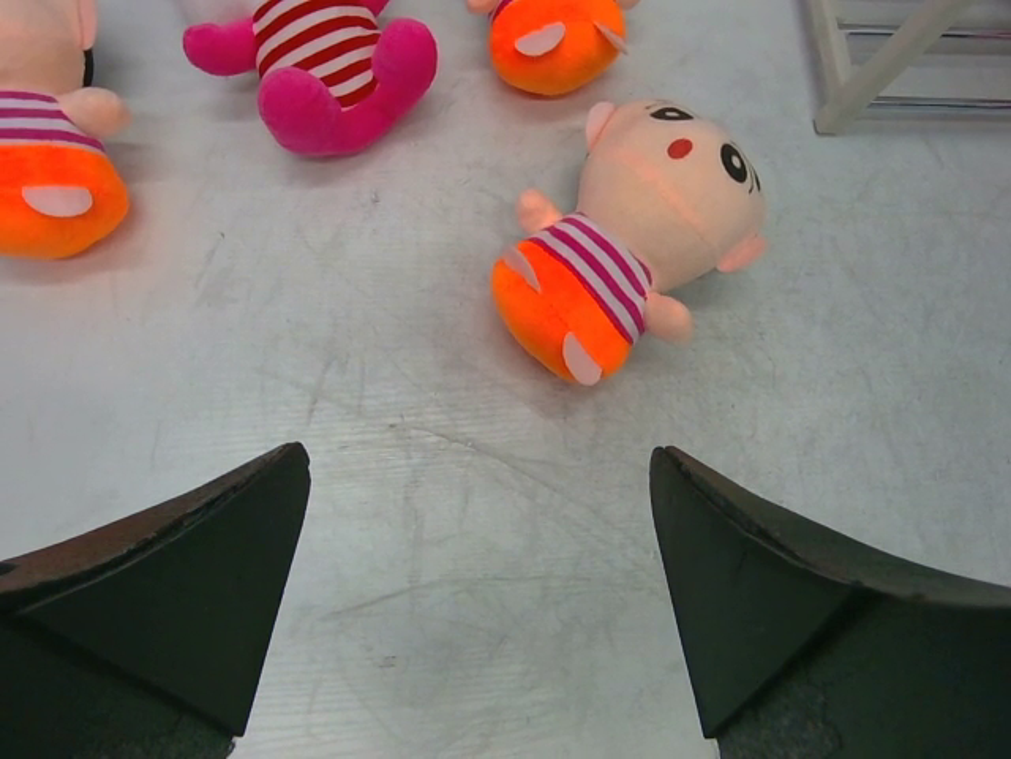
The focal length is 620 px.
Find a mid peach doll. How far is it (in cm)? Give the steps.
Position in the image: (668, 212)
Edge pixels: (529, 351), (722, 129)
Size in pixels = sqrt((722 - 529)^2 + (351 - 129)^2) = 294 px
Physical size: about 15.5 cm
Distance = focal length * physical size / size in pixels = 620 * 15.5 / 294 = 32.7 cm
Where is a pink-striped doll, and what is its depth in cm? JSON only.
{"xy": [342, 78], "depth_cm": 35.2}
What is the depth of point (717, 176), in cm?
31.8
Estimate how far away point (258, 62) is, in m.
0.354
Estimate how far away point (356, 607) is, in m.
0.342
